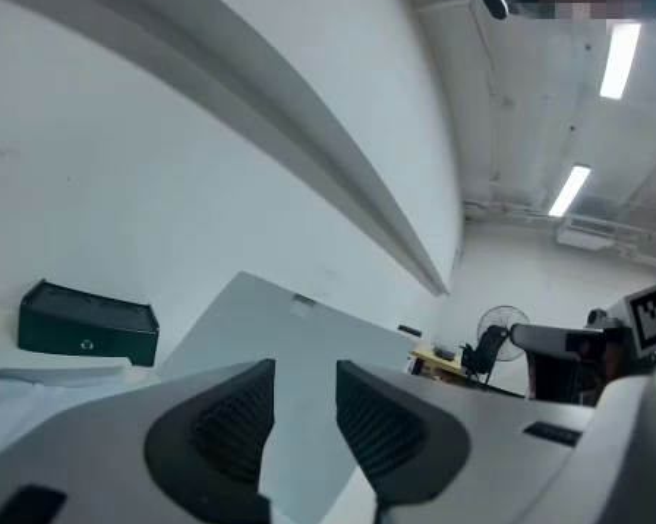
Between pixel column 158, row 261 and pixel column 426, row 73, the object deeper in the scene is pixel column 426, row 73.
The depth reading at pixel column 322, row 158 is 81.3 cm.
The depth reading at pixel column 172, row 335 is 47.1 cm.
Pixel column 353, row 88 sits 63.1 cm from the camera.
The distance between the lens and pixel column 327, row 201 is 88.0 cm.
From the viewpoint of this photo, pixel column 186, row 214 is 46.2 cm away.
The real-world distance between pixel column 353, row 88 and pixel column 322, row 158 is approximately 28.1 cm.
